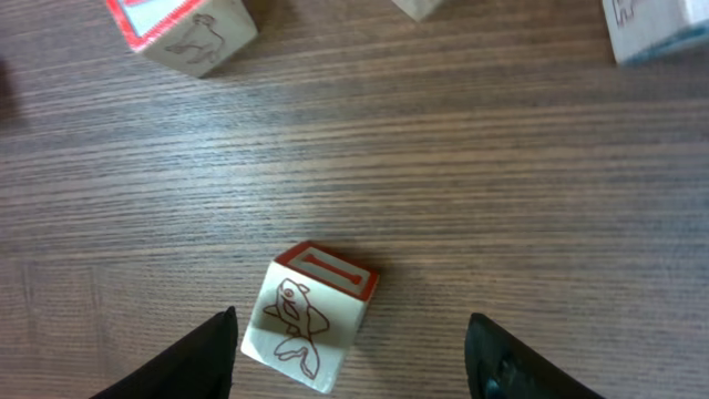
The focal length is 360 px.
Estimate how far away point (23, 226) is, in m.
0.157
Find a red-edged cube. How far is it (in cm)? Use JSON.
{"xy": [316, 316], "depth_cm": 9.8}
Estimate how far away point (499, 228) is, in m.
0.119
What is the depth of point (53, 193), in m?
0.153
